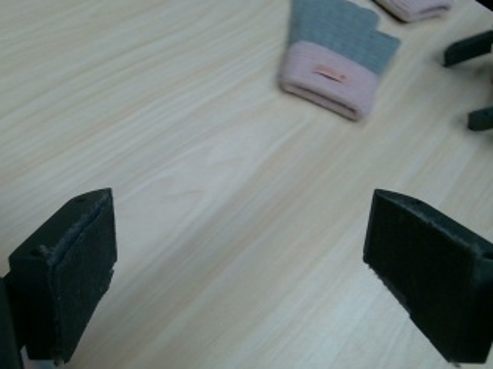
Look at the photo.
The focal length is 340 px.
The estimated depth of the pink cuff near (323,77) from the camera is 0.286 m.
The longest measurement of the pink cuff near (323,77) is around 0.082 m.
